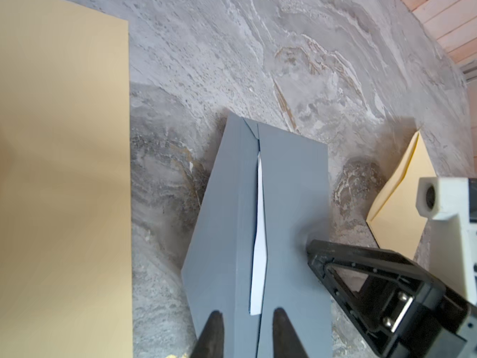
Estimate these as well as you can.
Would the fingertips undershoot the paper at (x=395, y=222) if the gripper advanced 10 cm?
yes
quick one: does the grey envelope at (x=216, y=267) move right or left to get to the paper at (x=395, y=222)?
right
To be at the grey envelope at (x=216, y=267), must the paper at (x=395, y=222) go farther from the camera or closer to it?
closer
